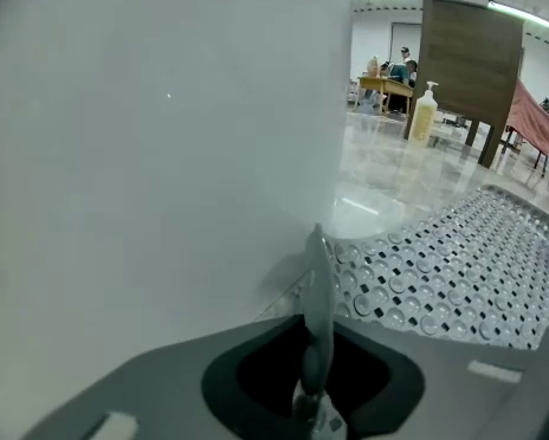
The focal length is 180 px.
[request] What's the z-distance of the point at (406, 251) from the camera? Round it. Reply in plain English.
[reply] Maybe 19 centimetres.
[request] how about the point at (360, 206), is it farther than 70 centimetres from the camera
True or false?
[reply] false
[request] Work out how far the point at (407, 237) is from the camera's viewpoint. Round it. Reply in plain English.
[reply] The depth is 21 centimetres.
